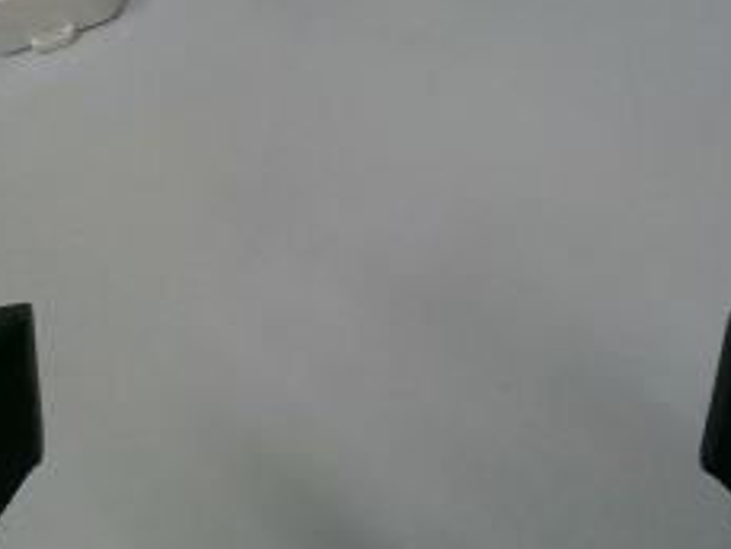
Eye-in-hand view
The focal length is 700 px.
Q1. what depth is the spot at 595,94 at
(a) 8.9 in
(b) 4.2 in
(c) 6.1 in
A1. a

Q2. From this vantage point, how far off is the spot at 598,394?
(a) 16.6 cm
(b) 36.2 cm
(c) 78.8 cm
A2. a

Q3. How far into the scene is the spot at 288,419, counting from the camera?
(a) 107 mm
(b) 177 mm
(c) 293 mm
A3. b

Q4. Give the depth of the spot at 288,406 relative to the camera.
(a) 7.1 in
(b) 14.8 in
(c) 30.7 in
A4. a

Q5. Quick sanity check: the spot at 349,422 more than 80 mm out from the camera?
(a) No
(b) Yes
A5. b

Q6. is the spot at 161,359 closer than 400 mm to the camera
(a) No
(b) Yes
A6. b

